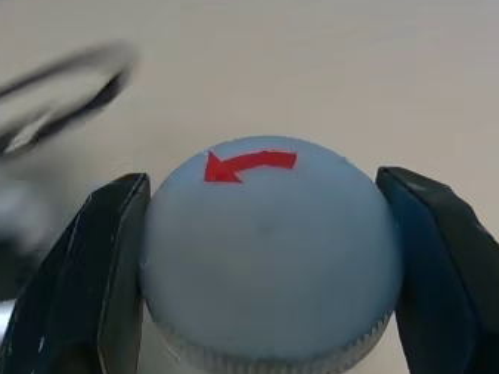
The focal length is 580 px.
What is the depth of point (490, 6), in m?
0.556
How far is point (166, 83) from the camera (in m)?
0.513
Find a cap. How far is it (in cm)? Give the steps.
Location: (272, 262)
Edges: (140, 263), (400, 263)
Apparent size = 400 - 140 = 260 px
Physical size ≈ 4.7 cm
Depth = focal length × physical size / apparent size = 580 × 4.7 / 260 = 10.5 cm
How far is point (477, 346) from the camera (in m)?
0.079
